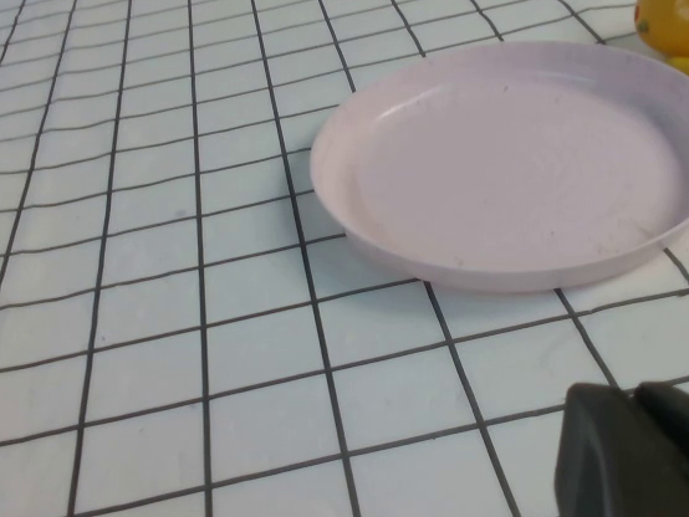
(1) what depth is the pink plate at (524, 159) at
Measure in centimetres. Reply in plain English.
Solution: The z-distance from the camera to the pink plate at (524, 159) is 37.4 centimetres.
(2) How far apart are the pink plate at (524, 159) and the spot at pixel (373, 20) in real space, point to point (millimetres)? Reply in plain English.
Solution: The direct distance between the pink plate at (524, 159) and the spot at pixel (373, 20) works out to 211 millimetres.
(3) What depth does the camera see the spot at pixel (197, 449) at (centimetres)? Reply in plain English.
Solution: The spot at pixel (197, 449) appears at a camera distance of 28.2 centimetres.
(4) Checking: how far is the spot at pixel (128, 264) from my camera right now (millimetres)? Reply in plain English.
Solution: From the lens, the spot at pixel (128, 264) is about 378 millimetres away.
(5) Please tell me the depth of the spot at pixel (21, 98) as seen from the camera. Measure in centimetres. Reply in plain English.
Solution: The spot at pixel (21, 98) sits 55.7 centimetres from the camera.
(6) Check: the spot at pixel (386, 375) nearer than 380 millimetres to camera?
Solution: yes
